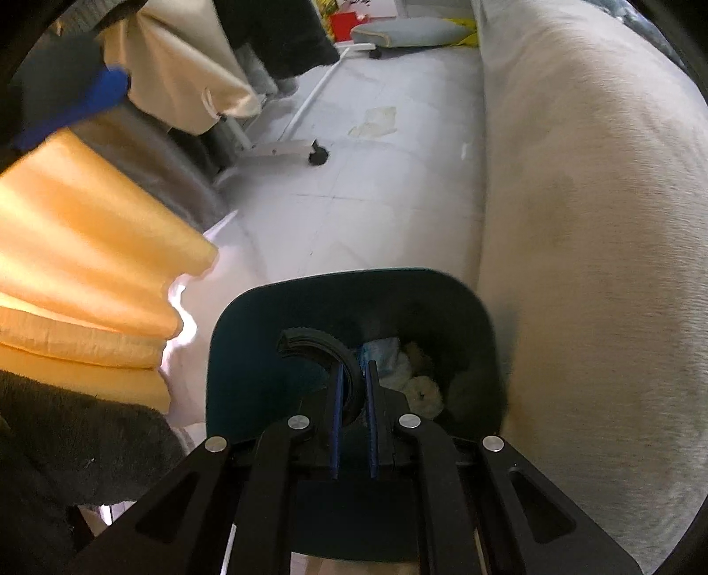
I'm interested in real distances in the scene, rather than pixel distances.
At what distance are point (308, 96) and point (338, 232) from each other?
0.561 meters

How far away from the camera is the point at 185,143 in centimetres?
45.8

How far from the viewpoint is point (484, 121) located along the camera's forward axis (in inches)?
21.64

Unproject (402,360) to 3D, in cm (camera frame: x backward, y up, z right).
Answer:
(-40.2, -9.5, 7.4)

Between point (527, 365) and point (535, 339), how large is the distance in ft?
0.051

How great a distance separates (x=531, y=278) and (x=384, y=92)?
80.5cm

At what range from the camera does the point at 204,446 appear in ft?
0.202

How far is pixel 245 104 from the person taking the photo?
0.300 meters

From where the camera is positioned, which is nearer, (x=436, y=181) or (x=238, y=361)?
(x=238, y=361)

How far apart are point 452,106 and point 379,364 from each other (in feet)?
2.333

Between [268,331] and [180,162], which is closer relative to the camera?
[268,331]

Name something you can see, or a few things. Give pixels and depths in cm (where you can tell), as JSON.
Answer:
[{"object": "pale tiled floor", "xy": [354, 212], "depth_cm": 54.7}, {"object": "bed", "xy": [598, 221]}, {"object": "dark teal trash bin", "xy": [469, 304], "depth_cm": 18.2}, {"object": "black ribbed curved strip", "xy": [318, 343], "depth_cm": 12.1}]

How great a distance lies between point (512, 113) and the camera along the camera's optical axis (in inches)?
9.47

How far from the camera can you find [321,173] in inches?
23.57

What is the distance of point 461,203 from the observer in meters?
0.501

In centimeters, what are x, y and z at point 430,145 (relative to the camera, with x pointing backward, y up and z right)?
(-56.0, 36.6, 18.4)

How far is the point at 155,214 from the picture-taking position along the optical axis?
1.336 feet

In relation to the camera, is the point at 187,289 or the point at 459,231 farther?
the point at 187,289
